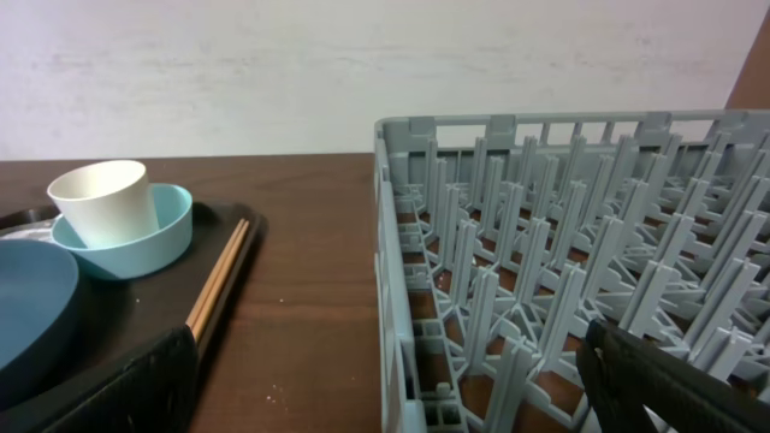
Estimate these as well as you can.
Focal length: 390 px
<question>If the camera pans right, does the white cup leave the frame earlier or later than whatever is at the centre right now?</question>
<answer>Earlier.</answer>
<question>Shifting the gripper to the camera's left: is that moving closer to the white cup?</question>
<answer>Yes.</answer>
